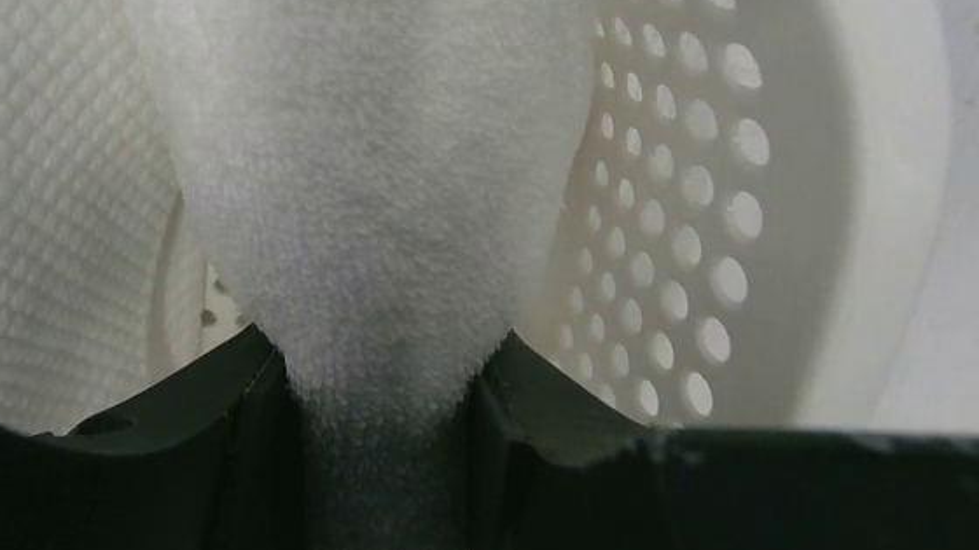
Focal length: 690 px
the white terry towel at (359, 109) separation from fingertips: 7.4 cm
